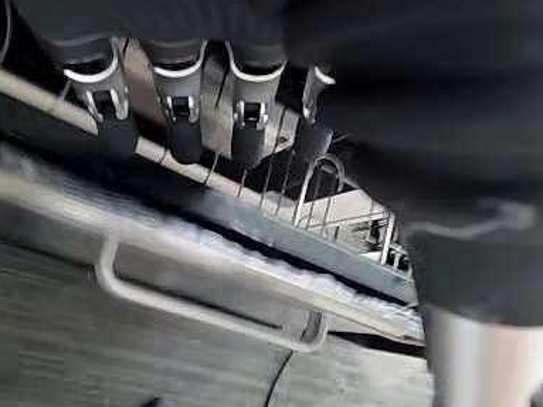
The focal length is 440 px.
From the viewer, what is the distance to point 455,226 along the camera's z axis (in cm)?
6.4

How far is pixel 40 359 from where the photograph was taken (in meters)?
0.631

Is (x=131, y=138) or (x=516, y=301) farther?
(x=131, y=138)

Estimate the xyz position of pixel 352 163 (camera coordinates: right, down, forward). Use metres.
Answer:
(0.014, -0.007, 0.077)

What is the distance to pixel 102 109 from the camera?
0.462 feet

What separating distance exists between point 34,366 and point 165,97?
0.628 m

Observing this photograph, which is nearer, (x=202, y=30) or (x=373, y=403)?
(x=202, y=30)

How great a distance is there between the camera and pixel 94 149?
203 millimetres

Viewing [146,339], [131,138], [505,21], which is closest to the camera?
[505,21]

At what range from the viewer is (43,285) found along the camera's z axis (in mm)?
649

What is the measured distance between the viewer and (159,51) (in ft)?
0.420

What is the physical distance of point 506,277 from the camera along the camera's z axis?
0.067 m

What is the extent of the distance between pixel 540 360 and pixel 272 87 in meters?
0.119

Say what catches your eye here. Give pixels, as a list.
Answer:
- metal handle (194, 312)

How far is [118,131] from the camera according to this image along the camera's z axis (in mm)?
155

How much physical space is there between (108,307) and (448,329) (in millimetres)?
696

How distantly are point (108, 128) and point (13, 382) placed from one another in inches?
24.68

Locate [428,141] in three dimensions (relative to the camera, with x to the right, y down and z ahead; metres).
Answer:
(0.020, -0.008, 0.059)
